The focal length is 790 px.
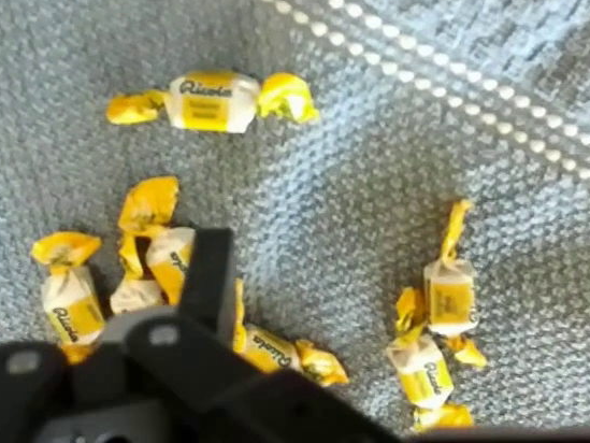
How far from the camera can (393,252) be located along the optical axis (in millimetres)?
238

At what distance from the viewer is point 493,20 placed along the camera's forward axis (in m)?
0.21

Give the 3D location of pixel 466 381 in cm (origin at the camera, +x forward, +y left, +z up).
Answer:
(25.6, -5.6, -5.1)

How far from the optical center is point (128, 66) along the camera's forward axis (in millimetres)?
218

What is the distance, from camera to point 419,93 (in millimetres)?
219

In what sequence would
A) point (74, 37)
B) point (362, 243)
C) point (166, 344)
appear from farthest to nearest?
point (362, 243) → point (74, 37) → point (166, 344)

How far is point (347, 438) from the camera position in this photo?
88mm

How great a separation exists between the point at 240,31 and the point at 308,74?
0.02 metres

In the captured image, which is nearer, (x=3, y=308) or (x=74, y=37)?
(x=74, y=37)

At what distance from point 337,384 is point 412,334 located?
0.03 meters

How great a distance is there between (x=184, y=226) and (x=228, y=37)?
0.06m

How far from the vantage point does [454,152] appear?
226 mm

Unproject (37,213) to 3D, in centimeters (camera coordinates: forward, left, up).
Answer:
(23.5, 7.6, 0.3)

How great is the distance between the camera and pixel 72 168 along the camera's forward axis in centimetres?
22.7

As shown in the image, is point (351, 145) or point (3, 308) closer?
point (351, 145)

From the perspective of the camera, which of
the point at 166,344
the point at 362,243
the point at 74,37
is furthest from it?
the point at 362,243

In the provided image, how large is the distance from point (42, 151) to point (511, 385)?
0.534 feet

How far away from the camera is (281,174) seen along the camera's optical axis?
0.23 m

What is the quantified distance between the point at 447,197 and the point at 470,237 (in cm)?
1.5

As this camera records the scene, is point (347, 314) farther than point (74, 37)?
Yes

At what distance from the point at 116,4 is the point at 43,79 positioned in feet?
0.10

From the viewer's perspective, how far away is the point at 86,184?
231mm

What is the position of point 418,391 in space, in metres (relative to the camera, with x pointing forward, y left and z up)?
(0.242, -0.038, -0.052)
